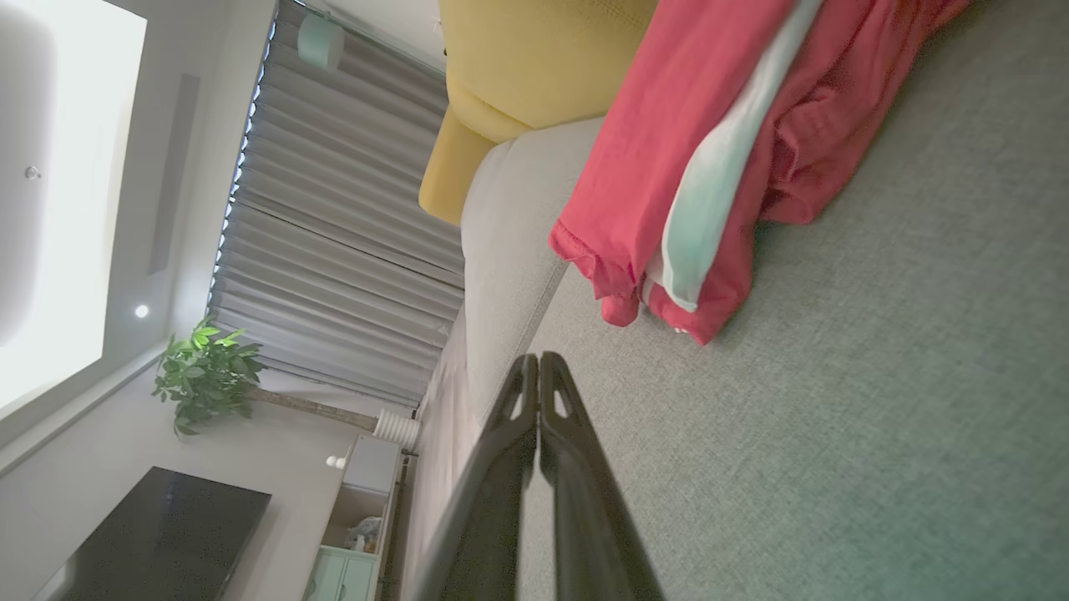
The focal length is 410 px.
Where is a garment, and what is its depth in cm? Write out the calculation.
Pixel: (703, 199)
Edges: (668, 293), (770, 42)
Size in pixels = sqrt((770 - 668)^2 + (293 - 42)^2) = 271 px
Physical size ≈ 9.3 cm
Depth = focal length * physical size / size in pixels = 410 * 9.3 / 271 = 14.1 cm
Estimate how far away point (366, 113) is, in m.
3.13
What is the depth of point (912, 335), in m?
0.11
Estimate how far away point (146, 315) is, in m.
3.04
